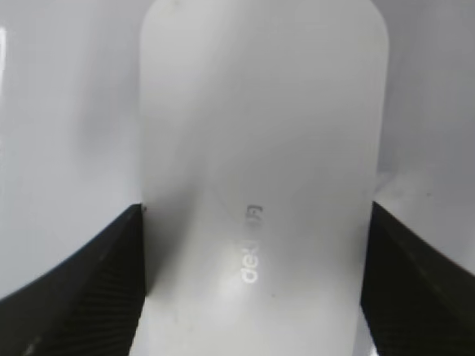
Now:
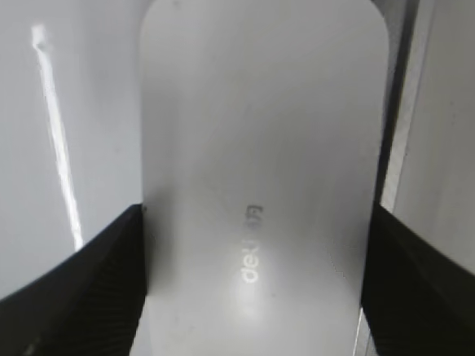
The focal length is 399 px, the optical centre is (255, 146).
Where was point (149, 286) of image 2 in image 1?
moved
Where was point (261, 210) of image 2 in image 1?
moved
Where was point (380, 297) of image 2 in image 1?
on the gripper
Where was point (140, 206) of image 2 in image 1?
on the gripper
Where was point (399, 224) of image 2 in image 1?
on the gripper
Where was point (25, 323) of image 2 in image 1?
on the gripper
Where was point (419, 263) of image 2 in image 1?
on the gripper
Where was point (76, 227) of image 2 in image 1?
out of view
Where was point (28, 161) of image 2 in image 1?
out of view
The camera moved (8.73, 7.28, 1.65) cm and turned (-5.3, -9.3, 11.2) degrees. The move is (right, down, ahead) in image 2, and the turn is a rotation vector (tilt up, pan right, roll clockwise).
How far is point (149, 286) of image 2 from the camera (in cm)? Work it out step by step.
Match in image 1: it moved, so can't triangulate
Depth by eye ≈ 11.3 cm
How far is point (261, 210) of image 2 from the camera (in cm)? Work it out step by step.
Match in image 1: it moved, so can't triangulate
Depth by eye ≈ 10.7 cm
